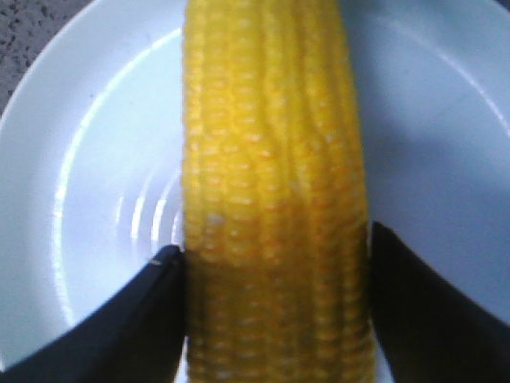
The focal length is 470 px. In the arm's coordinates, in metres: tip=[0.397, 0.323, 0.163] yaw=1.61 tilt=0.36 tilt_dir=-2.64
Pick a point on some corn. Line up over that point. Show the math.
Corn: pixel (274, 192)
Spot straight below the gripper: (285, 278)
Offset right in the picture ≈ 0.001 m
Offset up in the picture ≈ 0.023 m
Picture right, in the arm's axes = (cos(yaw), sin(yaw)) = (cos(1.61), sin(1.61)) = (-0.039, 0.999)
Picture up, in the arm's axes = (-sin(yaw), cos(yaw)) = (-0.999, -0.039)
Move = offset right × picture right + offset up × picture up = 0.001 × (-0.039, 0.999) + 0.023 × (-0.999, -0.039) = (-0.023, 0.000) m
New position = tip + move = (0.397, 0.323) + (-0.023, 0.000) = (0.374, 0.323) m
Length of the move = √((-0.023)² + 0.000²) = 0.023 m
Already lined up (within 0.02 m)? 0.023 ≥ 0.02, so no
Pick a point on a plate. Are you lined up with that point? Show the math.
Plate: pixel (471, 111)
Spot straight below the gripper: (285, 278)
Offset right in the picture ≈ 0.050 m
Offset up in the picture ≈ 0.040 m
Picture right, in the arm's axes = (cos(yaw), sin(yaw)) = (cos(1.61), sin(1.61)) = (-0.039, 0.999)
Picture up, in the arm's axes = (-sin(yaw), cos(yaw)) = (-0.999, -0.039)
Move = offset right × picture right + offset up × picture up = 0.050 × (-0.039, 0.999) + 0.040 × (-0.999, -0.039) = (-0.042, 0.048) m
New position = tip + move = (0.397, 0.323) + (-0.042, 0.048) = (0.355, 0.371) m
Length of the move = √((-0.042)² + 0.048²) = 0.064 m
Lined up (within 0.02 m)? 0.064 ≥ 0.02, so no
